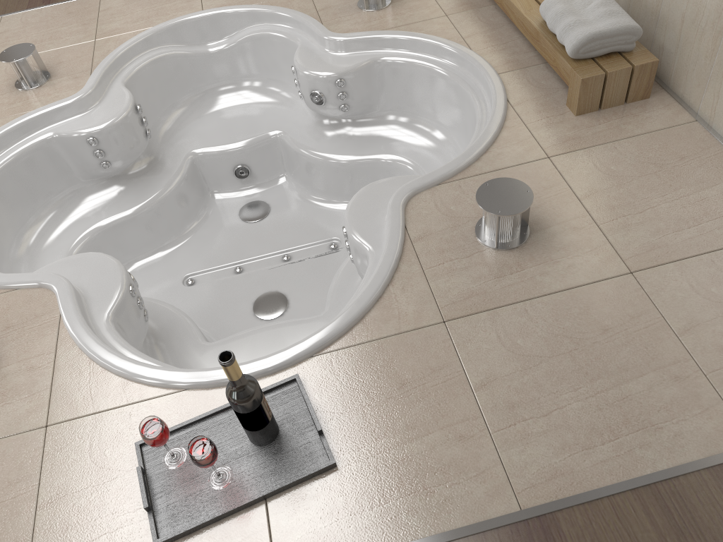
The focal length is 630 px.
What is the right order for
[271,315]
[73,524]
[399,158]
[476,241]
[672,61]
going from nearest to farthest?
[73,524] → [476,241] → [672,61] → [271,315] → [399,158]

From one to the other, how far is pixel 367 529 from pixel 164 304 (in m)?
1.30

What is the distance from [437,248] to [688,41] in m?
1.05

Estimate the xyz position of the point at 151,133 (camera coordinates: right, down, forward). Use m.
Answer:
(-0.96, -0.63, 2.87)

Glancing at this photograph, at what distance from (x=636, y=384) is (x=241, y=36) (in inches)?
91.3

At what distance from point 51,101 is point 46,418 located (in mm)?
1525

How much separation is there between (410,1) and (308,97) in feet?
2.06

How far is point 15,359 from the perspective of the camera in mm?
1655

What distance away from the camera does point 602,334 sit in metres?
1.49

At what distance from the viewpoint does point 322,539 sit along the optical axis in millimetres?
1252

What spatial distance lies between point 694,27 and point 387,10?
1260 millimetres

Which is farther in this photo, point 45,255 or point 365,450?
point 45,255

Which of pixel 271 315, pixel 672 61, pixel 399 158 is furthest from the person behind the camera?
pixel 399 158

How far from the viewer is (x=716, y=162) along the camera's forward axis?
72.1 inches

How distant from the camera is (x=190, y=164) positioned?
284 cm

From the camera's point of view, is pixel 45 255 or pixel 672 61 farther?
pixel 45 255

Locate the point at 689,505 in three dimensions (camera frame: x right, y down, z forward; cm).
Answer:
(63, 45, 121)

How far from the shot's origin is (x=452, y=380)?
1457 mm

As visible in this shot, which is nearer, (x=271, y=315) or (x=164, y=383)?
(x=164, y=383)

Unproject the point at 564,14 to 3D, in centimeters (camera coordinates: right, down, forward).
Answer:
(67, -85, 206)

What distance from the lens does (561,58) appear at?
2047mm

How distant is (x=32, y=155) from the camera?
2.45m

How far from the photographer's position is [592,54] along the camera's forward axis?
1995 mm
